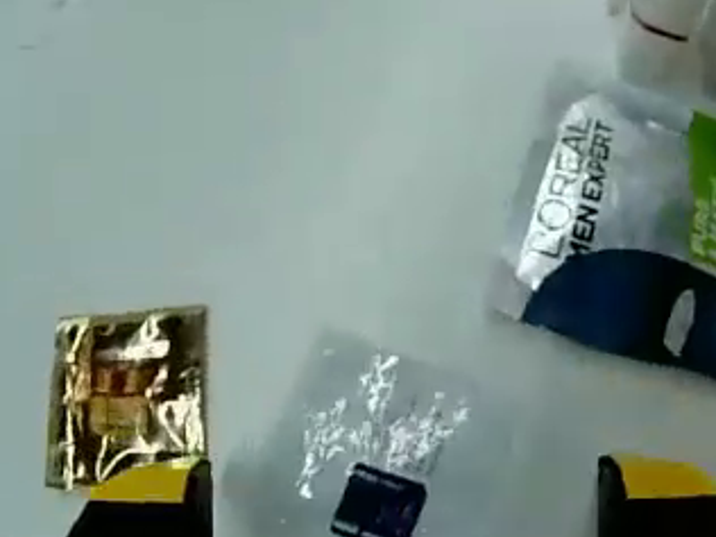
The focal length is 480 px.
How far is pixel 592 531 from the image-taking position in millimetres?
111

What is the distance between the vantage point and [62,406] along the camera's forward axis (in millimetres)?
143

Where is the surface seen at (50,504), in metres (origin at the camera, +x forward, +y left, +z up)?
(0.129, 0.110, -0.083)

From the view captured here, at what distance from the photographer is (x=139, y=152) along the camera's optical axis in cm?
18.4

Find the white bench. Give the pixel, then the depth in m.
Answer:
(232, 87), 0.192 m

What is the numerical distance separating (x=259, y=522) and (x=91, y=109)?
19.8 cm

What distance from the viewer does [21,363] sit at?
0.496 ft

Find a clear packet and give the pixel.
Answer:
[379, 452]

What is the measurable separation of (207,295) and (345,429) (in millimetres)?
63

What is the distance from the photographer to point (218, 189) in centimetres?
17.1

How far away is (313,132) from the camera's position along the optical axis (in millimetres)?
176

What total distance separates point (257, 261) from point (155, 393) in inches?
2.18

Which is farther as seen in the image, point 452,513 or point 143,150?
point 143,150

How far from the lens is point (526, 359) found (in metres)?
0.13

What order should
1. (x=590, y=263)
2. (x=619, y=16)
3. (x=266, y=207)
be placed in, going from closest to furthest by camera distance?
(x=590, y=263)
(x=266, y=207)
(x=619, y=16)

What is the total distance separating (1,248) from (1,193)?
34 mm

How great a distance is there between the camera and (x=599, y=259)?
14.0 cm

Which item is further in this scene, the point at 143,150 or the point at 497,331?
the point at 143,150

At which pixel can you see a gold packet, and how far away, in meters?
(128, 393), 0.143 meters

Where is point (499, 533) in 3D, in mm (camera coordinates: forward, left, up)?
(115, -38, -74)
